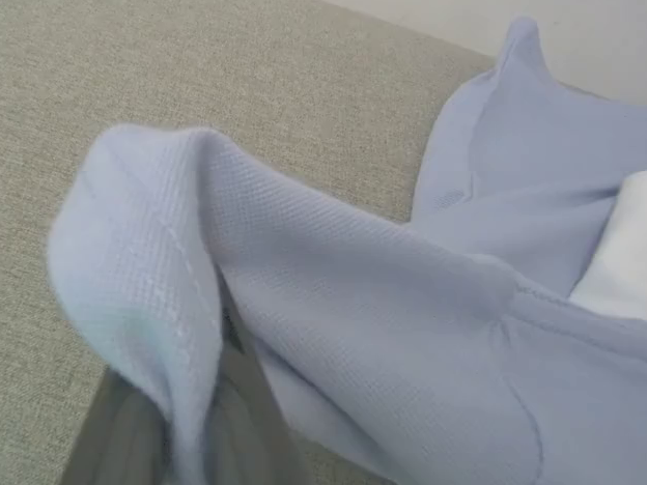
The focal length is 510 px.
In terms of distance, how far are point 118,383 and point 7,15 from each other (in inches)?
11.00

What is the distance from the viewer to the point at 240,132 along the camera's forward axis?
256 mm

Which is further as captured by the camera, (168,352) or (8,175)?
(8,175)

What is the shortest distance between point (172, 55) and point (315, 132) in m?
0.093

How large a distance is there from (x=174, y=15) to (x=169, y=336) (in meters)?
0.297

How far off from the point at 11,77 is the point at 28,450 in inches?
7.05

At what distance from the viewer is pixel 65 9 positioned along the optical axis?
27.4cm

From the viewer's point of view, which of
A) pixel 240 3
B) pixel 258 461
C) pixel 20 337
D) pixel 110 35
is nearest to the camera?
pixel 258 461

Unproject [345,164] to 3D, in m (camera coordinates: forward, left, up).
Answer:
(0.269, -0.010, 0.040)

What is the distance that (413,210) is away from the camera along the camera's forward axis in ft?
0.859

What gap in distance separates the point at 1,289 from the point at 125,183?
0.121 meters

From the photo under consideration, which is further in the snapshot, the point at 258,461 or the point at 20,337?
the point at 20,337

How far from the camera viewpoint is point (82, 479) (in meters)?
0.056

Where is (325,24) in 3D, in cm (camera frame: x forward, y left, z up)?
(37.4, -0.1, 15.7)

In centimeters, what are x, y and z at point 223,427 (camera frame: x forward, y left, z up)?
(6.7, 1.3, -2.5)

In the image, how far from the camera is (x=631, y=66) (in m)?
0.603

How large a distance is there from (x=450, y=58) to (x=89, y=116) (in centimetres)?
27.5

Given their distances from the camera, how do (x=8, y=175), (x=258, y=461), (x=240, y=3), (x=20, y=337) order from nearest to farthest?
(x=258, y=461) < (x=20, y=337) < (x=8, y=175) < (x=240, y=3)

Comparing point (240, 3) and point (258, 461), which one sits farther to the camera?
point (240, 3)

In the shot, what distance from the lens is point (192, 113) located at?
25.2 centimetres

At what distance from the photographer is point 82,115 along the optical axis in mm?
225

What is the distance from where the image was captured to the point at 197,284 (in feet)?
0.251

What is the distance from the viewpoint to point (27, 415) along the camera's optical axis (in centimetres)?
15.0
